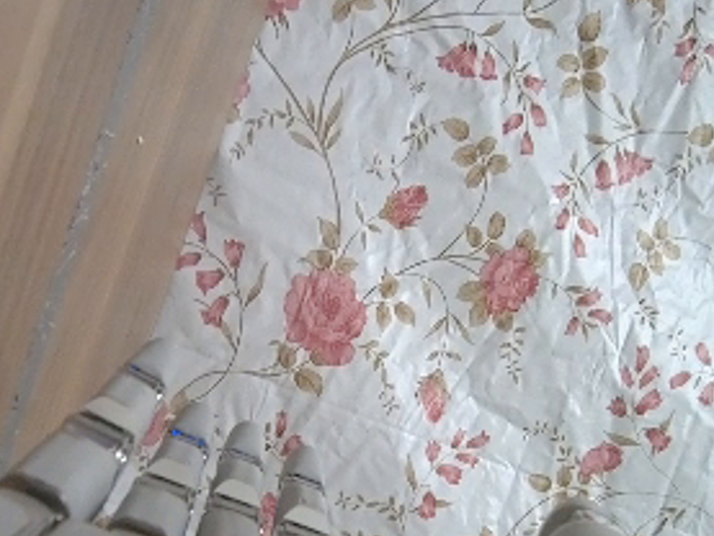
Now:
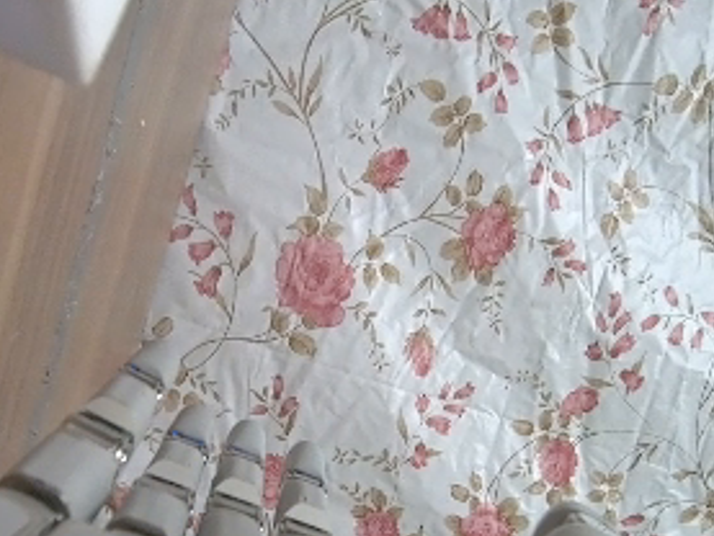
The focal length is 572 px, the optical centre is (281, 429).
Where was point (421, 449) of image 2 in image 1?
[430, 499]
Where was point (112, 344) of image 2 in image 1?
[103, 368]
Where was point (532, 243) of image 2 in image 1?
[555, 290]
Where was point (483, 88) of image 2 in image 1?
[509, 130]
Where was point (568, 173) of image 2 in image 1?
[595, 220]
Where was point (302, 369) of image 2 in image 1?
[308, 407]
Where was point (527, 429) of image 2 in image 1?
[544, 484]
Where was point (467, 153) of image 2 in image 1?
[490, 194]
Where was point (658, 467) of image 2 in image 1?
[685, 534]
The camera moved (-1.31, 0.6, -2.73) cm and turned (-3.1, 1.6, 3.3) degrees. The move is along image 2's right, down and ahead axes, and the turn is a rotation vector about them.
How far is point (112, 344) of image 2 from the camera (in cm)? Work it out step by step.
Match in image 1: (103, 368)
Lens distortion: small
Corrected for the turn = (103, 368) rotated by (3.1, -1.6, -3.3) degrees = (80, 347)
Shift in x = 80 - 112 = -32 px
Pixels from centre = 80 - 281 = -201 px
Depth = (focal length × move right - pixels from centre × move ahead) / shift = (572 × (-1.31) - (-201) × (-2.73)) / (-32) = (-749.32 - 548.73) / (-32) = -1298.05 / (-32) = 40.6 cm
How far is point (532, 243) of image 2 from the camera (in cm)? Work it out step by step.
Match in image 1: (555, 290)
Lens distortion: small, but non-square pixels can throw off triangulation
Estimated depth ≈ 57.3 cm
